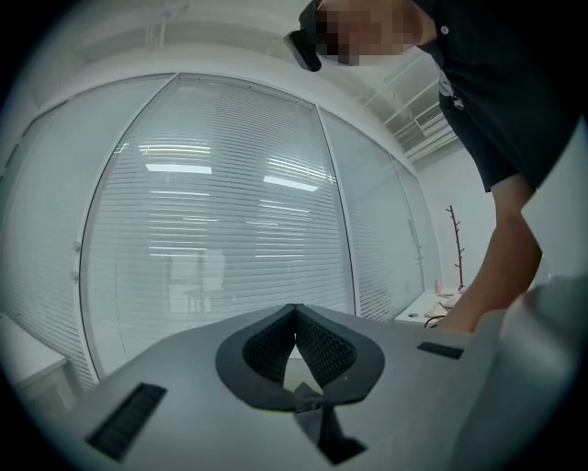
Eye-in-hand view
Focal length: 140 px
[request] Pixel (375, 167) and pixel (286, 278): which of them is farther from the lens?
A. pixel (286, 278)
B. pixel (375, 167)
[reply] B.
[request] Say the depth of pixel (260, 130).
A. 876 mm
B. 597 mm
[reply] B.
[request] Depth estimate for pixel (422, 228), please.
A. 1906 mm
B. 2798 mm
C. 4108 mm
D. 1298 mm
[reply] D.
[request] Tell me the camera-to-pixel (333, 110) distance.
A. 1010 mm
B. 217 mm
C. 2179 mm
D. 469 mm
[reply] A.
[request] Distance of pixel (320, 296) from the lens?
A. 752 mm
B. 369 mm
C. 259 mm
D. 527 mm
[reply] D.
